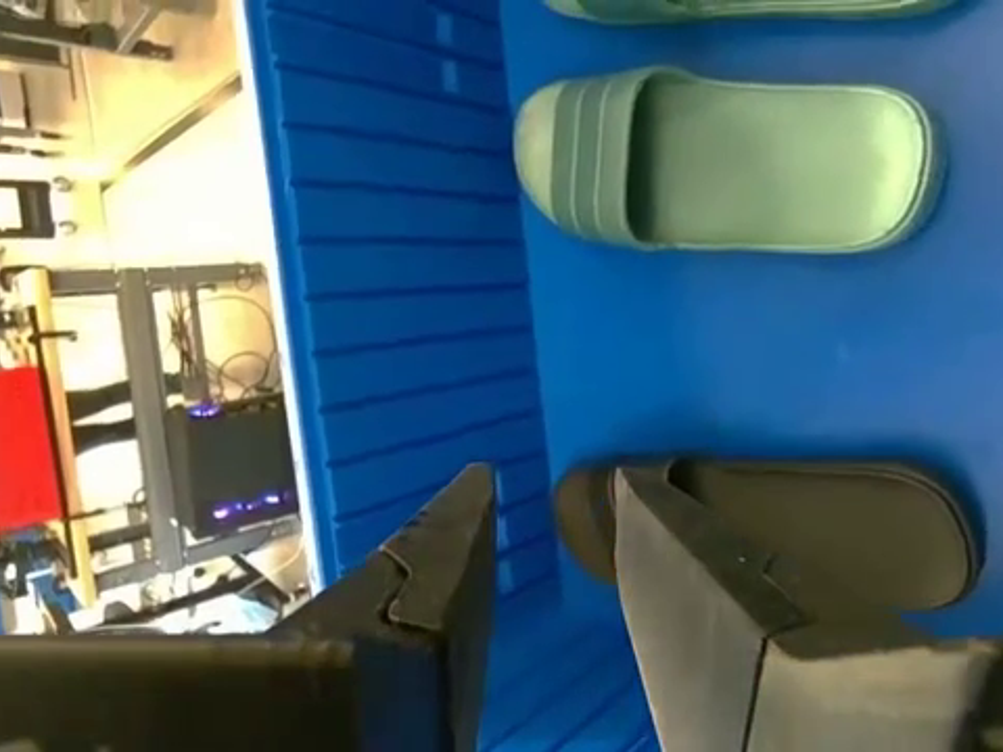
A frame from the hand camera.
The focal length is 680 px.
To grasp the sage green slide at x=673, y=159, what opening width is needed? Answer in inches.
Roughly 3.4 inches.
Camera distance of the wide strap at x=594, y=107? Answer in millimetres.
Roughly 388 millimetres.
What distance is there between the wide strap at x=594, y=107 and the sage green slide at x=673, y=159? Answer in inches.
Roughly 2.2 inches.
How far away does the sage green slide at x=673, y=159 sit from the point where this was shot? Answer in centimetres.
Roughly 38.1 centimetres.
